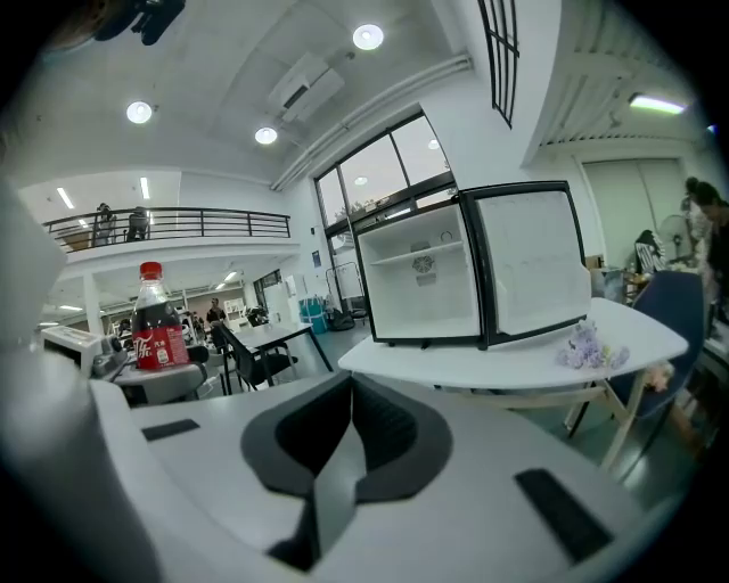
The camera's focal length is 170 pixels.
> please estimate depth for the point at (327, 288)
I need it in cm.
About 473 cm
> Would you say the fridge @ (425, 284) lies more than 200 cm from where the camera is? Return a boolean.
False
